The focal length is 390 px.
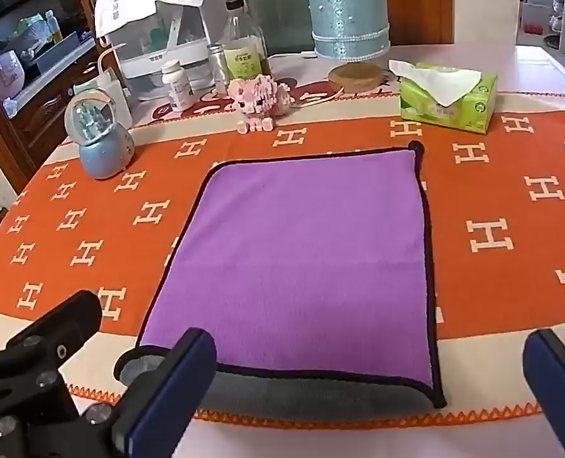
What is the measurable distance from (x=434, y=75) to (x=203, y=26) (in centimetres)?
47.2

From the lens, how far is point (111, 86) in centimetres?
68.5

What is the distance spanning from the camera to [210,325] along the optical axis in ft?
1.206

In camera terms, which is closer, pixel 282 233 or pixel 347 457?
pixel 347 457

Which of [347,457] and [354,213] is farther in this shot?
[354,213]

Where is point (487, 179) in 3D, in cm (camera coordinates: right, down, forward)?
(24.7, -6.1, 41.7)

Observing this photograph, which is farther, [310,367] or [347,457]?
[310,367]

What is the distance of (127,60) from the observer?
75.1 centimetres

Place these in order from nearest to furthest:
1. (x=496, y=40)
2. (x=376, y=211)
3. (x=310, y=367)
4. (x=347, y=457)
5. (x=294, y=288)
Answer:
(x=347, y=457) < (x=310, y=367) < (x=294, y=288) < (x=376, y=211) < (x=496, y=40)

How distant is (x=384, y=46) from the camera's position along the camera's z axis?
1.899ft

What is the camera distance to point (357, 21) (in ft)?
1.747

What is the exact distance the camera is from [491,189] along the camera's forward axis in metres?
0.405

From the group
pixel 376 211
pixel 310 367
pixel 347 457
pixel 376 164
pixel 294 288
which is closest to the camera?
pixel 347 457

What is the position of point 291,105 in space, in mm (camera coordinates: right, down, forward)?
(11, -213, 645)

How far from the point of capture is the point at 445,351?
0.292m

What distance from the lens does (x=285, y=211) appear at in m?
0.452

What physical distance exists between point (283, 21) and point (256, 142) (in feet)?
1.424

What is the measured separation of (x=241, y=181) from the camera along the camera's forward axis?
0.509 m

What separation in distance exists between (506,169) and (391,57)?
424mm

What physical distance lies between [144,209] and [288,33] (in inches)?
22.65

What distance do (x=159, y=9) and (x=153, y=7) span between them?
5.2cm

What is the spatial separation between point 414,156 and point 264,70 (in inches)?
12.89

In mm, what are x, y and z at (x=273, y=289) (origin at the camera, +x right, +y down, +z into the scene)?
(-10, 60, 381)
